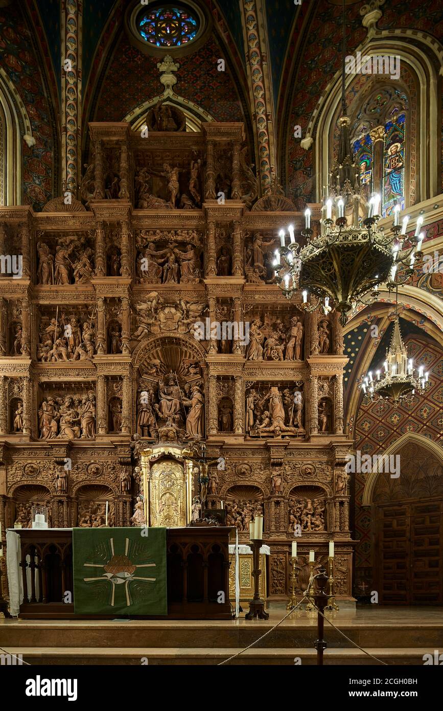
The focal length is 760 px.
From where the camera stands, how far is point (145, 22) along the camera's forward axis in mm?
19469

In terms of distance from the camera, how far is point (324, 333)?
52.3 feet

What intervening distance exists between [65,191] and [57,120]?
226cm

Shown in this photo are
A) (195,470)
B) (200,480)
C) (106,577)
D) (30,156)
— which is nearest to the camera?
(106,577)

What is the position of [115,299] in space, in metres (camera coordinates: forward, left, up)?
(16.03, 2.26, 1.19)

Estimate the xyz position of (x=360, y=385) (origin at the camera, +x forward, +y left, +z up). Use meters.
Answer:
(18.50, -3.42, -0.74)

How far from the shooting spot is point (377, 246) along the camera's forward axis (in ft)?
31.1

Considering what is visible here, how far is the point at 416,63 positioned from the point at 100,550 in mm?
12682

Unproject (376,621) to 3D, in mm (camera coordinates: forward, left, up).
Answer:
(10680, -2190, -3755)

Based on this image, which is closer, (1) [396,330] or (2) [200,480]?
(2) [200,480]

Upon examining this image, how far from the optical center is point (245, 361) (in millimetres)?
15758

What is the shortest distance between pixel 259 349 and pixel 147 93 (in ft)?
26.1

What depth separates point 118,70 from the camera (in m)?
19.5

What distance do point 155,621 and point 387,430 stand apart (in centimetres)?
1070

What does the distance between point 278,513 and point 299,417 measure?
80.9 inches

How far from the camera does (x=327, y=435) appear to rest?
1534 cm

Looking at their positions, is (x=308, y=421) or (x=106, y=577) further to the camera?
(x=308, y=421)

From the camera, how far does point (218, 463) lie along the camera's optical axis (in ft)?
49.2

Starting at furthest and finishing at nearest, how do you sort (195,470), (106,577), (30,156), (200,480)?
(30,156) → (195,470) → (200,480) → (106,577)

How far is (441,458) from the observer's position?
688 inches

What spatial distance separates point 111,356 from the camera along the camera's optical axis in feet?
51.0

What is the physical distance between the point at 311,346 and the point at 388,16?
7966 millimetres

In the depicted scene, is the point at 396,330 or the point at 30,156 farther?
the point at 30,156
